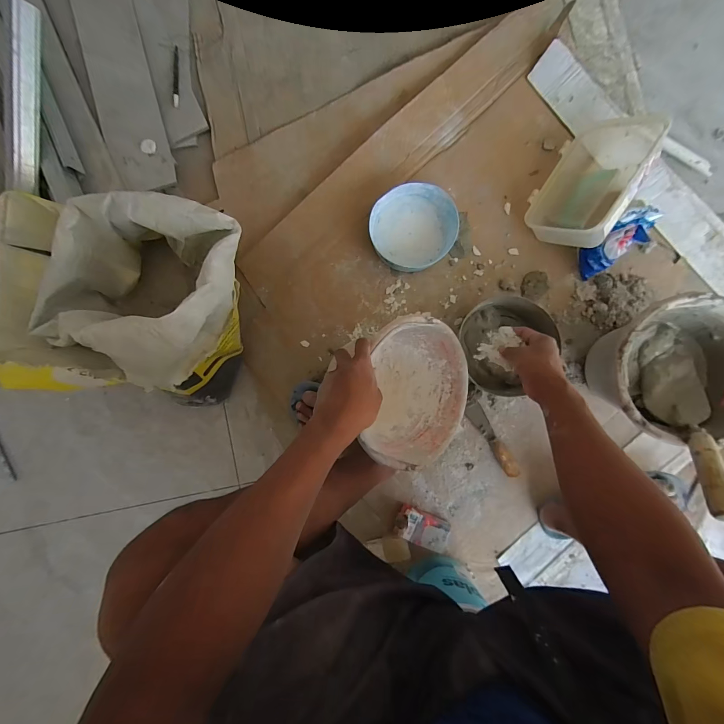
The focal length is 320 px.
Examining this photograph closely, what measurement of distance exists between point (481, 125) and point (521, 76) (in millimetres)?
117

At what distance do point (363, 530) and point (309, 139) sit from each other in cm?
83.3

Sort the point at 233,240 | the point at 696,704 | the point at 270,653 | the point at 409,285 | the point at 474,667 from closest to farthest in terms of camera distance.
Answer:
the point at 696,704
the point at 270,653
the point at 474,667
the point at 233,240
the point at 409,285

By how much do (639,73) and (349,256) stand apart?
2.460 ft

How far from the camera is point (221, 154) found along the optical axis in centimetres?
70.0

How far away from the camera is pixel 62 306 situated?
0.484 meters

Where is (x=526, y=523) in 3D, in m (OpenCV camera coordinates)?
(0.333, 0.327, 0.653)

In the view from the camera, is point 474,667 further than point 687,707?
Yes

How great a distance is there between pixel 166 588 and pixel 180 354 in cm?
28.2

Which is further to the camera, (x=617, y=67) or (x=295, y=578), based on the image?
(x=617, y=67)

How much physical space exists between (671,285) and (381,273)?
0.600 m

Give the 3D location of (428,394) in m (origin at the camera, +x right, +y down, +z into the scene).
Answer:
(0.127, 0.062, 0.619)

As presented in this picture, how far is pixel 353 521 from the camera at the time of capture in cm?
67.5

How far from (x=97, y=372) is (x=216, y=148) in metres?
0.539

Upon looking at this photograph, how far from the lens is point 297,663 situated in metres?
0.291

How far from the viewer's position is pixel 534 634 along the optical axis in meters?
0.379

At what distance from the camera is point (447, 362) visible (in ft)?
1.921

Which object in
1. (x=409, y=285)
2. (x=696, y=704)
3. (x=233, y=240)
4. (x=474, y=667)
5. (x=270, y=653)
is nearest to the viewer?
(x=696, y=704)

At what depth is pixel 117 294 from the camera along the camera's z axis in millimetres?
583

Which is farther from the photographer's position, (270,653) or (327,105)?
(327,105)

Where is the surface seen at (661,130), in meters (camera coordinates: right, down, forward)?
(0.509, -0.393, 0.548)

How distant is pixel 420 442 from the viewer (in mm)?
561

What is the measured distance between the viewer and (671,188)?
643 millimetres
